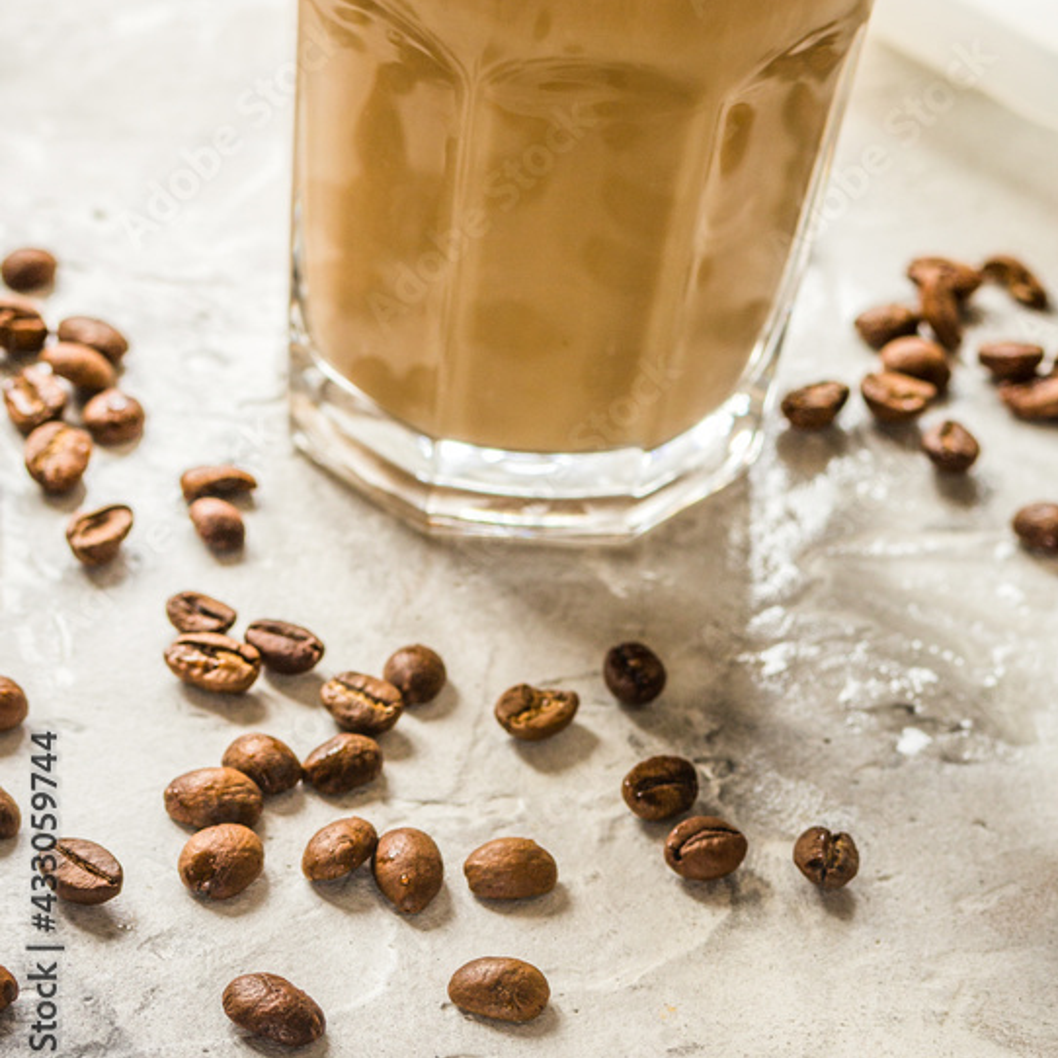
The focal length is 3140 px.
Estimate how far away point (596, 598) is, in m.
0.45
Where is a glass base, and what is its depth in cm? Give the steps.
Position in the image: (516, 477)
Endpoints: (297, 446), (734, 477)
Size in the image = √((734 − 297)² + (477 − 446)²) = 438 px
Physical size ≈ 6.4 cm
Depth = focal length × physical size ÷ size in the image = 3140 × 6.4 ÷ 438 = 45.9 cm
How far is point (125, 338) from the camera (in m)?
0.47
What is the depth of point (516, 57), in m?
0.41
